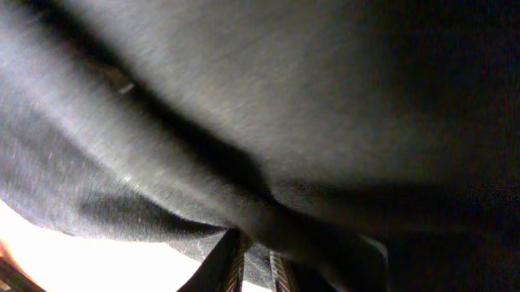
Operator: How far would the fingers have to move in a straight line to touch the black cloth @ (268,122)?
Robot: around 49 millimetres
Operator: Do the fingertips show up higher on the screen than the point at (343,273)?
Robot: yes
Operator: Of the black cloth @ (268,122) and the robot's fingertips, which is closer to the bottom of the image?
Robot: the robot's fingertips
